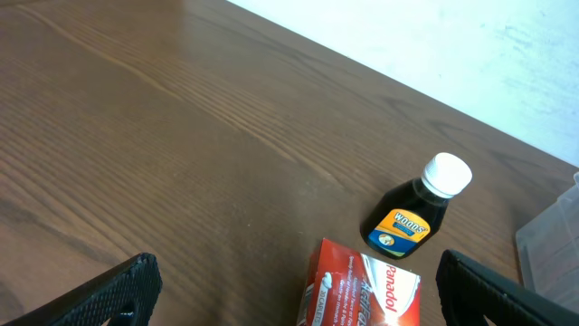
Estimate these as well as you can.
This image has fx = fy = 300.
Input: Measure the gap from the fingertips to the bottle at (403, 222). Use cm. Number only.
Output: 18.0
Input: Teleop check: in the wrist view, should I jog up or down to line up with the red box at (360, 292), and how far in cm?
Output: 10.6 down
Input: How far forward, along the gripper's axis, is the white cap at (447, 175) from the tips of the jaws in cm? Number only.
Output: 11.8
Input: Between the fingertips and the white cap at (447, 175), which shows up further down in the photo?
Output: the fingertips
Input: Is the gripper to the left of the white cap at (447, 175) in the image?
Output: yes
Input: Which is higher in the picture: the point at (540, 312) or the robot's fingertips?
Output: the robot's fingertips
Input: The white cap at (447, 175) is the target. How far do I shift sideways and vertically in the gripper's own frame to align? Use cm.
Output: 11.4 right, then 2.9 down
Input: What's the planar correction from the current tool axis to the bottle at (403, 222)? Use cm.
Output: 9.4 right, then 8.1 down
